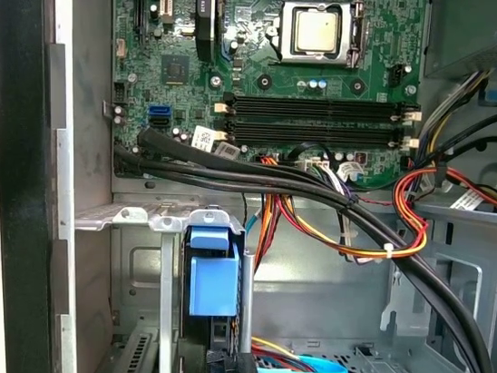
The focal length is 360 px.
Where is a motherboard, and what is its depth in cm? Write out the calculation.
Position in the image: (274, 74)
Opposite edges: (113, 92), (416, 92)
Size in pixels = 416 - 113 = 303 px
Real size: about 24.4 cm
Distance from the camera = focal length * real size / size in pixels = 360 * 24.4 / 303 = 29.0 cm
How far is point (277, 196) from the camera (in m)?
0.242
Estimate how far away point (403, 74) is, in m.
0.286
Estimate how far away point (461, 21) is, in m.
0.259
